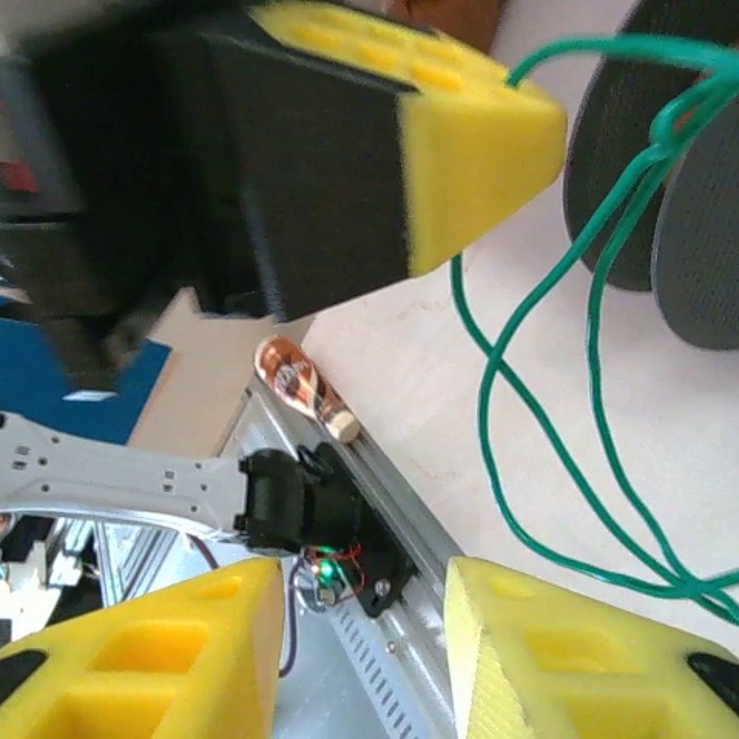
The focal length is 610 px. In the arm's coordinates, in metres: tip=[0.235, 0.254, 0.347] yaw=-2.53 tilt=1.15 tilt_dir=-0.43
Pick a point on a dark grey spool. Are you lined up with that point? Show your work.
Dark grey spool: at (730, 172)
Spot straight below the gripper: right of the picture
Error right in the picture ≈ 0.033 m (measured parallel to the ground, though from here the point appears left of the landing spot)
Error up in the picture ≈ 0.169 m
Picture right, in the arm's axes = (cos(yaw), sin(yaw)) = (cos(-2.53), sin(-2.53)) = (-0.819, -0.574)
Picture up, in the arm's axes = (-sin(yaw), cos(yaw)) = (0.574, -0.819)
Move = error right · picture right + error up · picture up = 0.033 · (-0.819, -0.574) + 0.169 · (0.574, -0.819) = (0.070, -0.157) m
Target = tip + move = (0.235, 0.254) + (0.070, -0.157) = (0.305, 0.097) m
Length of the move = √(0.070² + (-0.157)²) = 0.172 m
Lined up (within 0.02 m)? 0.172 ≥ 0.02, so no
